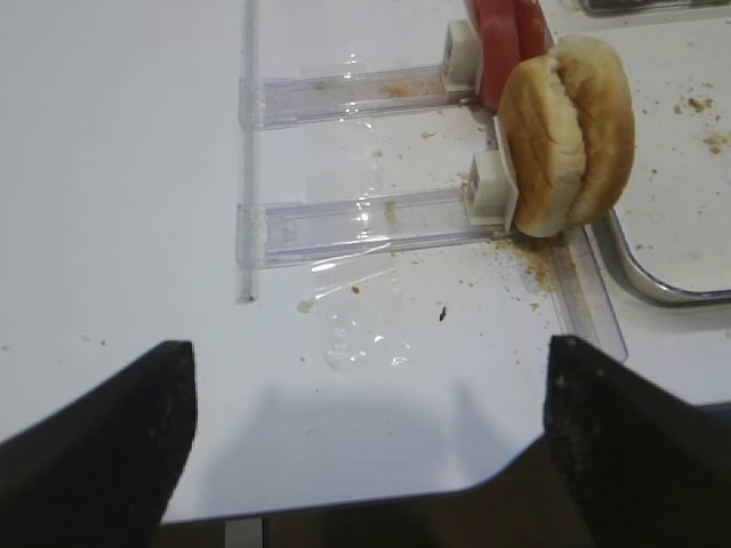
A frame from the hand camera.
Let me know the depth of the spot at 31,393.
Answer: 28.0 centimeters
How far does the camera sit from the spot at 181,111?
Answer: 37.0 centimeters
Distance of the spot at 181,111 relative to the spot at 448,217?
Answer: 19.1 centimeters
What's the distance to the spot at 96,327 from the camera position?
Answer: 29.6 centimeters
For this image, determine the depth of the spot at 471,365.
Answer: 27.5 centimeters
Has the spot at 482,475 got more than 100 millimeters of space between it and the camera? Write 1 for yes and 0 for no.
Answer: 1
